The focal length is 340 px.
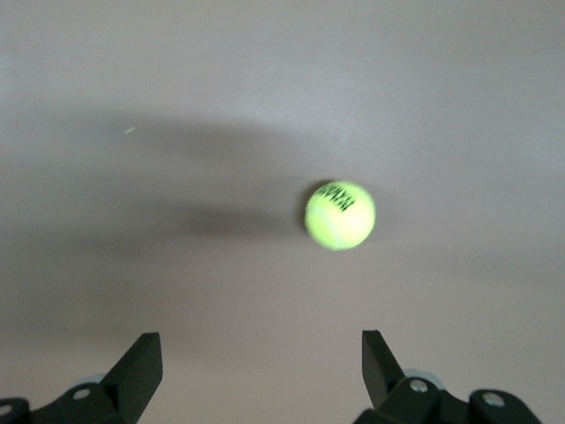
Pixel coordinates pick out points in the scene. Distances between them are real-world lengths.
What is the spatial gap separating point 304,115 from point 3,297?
1.277 ft

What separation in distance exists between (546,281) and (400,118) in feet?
0.901

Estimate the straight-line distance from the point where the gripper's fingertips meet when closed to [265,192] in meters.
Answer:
0.222

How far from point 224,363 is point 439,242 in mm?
294

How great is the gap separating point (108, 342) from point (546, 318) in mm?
539

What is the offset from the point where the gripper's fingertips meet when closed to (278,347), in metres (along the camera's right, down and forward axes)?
(0.003, 0.103, 0.250)

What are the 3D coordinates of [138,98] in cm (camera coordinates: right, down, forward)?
(-14.7, -11.5, 34.1)

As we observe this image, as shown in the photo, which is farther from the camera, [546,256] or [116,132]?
[546,256]

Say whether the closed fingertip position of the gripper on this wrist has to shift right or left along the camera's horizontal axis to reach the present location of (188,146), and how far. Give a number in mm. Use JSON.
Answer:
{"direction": "left", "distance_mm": 89}

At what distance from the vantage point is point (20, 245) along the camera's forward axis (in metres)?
0.368

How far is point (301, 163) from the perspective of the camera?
1.198 feet

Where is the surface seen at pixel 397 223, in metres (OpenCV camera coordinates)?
(0.128, 0.012, 0.386)

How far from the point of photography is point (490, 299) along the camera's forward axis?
0.415 meters

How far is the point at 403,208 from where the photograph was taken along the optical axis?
382mm

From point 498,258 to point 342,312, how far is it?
0.196 metres

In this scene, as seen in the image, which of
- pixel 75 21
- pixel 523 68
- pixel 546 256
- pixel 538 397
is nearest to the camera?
pixel 75 21

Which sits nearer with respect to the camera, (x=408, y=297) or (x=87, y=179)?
(x=87, y=179)

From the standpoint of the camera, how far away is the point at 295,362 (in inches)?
16.54

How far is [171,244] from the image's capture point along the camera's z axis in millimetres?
377

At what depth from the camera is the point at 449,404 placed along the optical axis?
102 millimetres

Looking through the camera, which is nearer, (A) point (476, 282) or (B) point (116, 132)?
(B) point (116, 132)

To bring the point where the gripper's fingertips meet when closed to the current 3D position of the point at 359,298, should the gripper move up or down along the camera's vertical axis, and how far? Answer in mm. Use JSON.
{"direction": "down", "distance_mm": 41}

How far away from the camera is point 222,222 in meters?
0.375

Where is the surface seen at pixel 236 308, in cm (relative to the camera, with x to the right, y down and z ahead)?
(-5.7, 11.1, 39.9)

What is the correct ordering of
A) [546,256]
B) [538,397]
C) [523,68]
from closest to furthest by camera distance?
[523,68] → [546,256] → [538,397]

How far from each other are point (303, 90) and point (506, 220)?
0.276 m

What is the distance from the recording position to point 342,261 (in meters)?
0.393
